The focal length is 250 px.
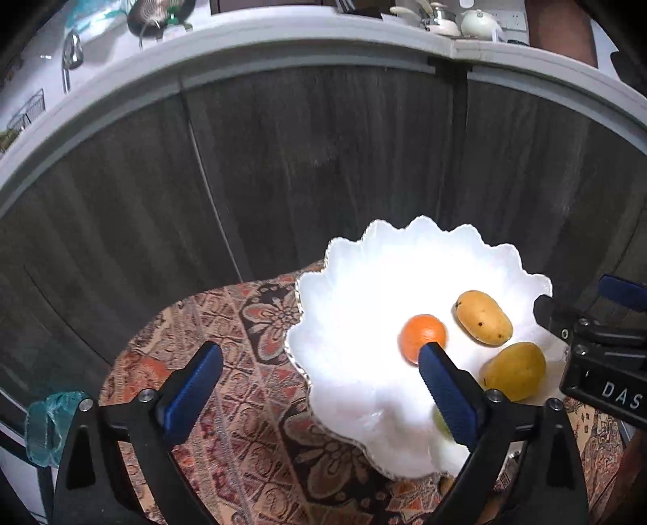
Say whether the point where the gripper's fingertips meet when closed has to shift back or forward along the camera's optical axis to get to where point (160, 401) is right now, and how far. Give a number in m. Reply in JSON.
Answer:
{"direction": "back", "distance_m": 0.069}

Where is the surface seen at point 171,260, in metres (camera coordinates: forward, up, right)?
(0.339, 0.022, -0.232)

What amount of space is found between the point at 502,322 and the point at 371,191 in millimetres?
298

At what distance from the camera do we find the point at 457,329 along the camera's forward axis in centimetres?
23.6

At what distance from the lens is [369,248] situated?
0.911ft

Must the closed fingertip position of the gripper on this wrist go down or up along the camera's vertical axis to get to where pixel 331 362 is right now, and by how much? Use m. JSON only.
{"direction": "down", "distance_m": 0.042}

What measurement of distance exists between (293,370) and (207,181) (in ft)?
0.854

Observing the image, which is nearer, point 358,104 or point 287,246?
point 358,104

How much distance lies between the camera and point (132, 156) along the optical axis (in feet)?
0.731

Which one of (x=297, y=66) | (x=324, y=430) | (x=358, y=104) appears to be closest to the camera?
(x=324, y=430)

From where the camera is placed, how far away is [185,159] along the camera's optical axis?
0.261 metres

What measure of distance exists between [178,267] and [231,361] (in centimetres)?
19.9

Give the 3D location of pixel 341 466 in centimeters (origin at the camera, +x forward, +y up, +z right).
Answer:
(16.2, -16.0, 1.8)

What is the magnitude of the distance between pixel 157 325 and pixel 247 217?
204 mm

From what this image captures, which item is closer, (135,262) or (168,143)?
(168,143)

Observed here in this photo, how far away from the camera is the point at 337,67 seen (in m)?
0.251

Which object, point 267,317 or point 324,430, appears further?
point 267,317

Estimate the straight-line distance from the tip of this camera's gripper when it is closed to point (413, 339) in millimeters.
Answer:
116

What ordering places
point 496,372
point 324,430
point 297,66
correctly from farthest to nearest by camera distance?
point 297,66, point 496,372, point 324,430

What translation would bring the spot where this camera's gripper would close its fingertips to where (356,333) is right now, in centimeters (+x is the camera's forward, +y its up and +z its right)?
(10.8, -2.4, 3.5)

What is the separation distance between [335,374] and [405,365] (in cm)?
7.3

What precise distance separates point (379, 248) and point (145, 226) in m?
0.321

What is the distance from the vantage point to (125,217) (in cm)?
26.4

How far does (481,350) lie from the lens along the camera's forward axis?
0.702 ft

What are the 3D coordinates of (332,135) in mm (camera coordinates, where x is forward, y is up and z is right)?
(318, 201, 17)

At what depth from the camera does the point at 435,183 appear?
455mm

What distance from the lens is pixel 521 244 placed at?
0.320m
